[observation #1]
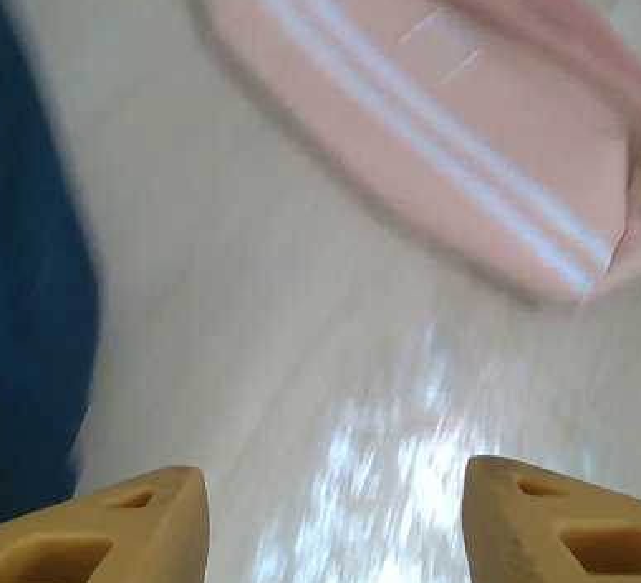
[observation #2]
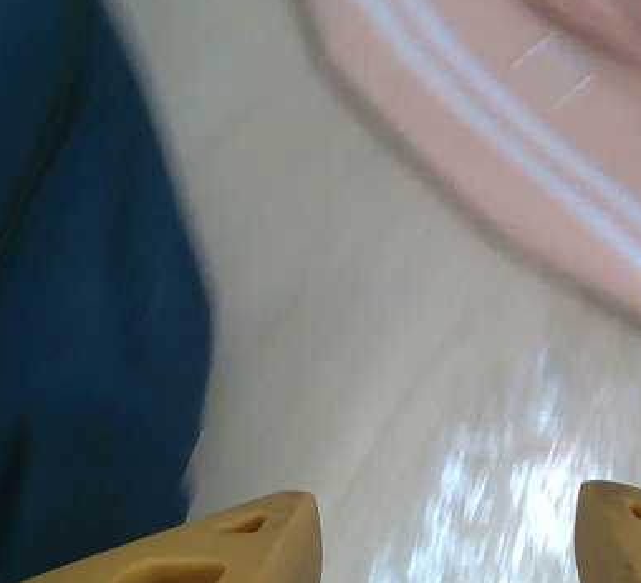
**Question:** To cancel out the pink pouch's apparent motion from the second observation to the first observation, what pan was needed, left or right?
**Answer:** Left.

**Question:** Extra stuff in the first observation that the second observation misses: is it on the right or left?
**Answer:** Right.

